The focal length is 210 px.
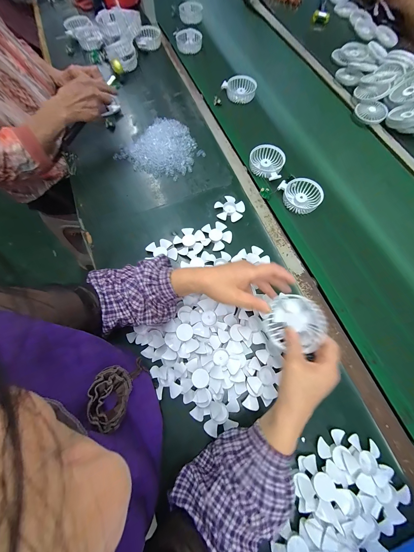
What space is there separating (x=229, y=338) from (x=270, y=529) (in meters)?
0.244

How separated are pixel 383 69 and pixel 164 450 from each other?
1240mm

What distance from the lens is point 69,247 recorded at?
106.0 centimetres

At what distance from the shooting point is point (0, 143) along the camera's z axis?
46.5 cm

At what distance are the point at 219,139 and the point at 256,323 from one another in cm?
55.6

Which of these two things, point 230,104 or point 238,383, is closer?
point 238,383

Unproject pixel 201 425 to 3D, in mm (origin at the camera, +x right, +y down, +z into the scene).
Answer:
(-10, 272, 381)

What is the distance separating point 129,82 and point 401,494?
1235 millimetres

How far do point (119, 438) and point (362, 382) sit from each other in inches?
16.70

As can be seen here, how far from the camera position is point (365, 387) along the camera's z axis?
0.394 m

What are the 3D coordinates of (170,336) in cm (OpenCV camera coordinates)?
(-7.0, 11.5, 40.1)

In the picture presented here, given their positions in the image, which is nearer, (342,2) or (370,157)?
(370,157)

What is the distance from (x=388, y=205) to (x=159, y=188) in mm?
729

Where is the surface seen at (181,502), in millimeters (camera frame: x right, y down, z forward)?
(-34, 307, 284)

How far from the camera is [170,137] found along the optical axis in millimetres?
596

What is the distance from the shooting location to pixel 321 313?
1.030 feet

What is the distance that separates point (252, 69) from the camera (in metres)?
1.150

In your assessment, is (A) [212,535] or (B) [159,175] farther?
(B) [159,175]

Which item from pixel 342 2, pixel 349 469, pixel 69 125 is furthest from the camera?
pixel 342 2

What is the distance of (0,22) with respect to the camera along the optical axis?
48.8 cm

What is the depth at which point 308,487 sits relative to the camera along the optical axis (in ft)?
1.098

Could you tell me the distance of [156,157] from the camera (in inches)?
22.73

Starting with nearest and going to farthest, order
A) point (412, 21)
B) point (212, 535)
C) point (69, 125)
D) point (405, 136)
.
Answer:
point (212, 535) → point (69, 125) → point (405, 136) → point (412, 21)
